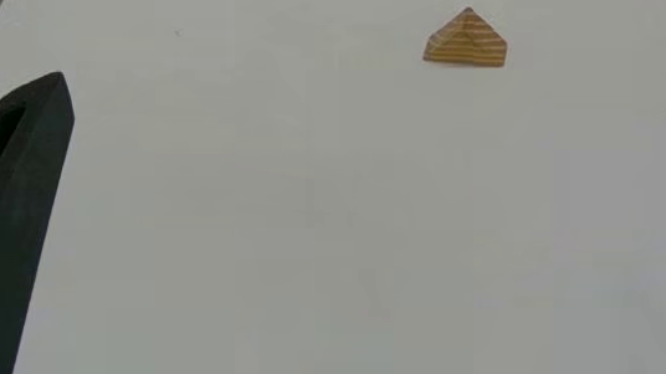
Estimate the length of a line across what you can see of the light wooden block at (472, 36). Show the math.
Actual span ≈ 4.0 cm
Endpoints: (435, 33), (502, 39)
Span in pixels = √((502 − 435)² + (39 − 33)²) = 67 px
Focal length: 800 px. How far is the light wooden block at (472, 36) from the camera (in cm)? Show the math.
Depth = focal length × actual span / span in pixels = 800 × 4.0 / 67 = 47.8 cm
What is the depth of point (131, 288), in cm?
37.3
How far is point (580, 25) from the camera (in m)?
0.50
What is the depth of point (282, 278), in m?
0.37
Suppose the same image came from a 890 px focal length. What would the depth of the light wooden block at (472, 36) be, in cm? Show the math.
Depth = focal length × actual span / span in pixels = 890 × 4.0 / 67 = 53.1 cm
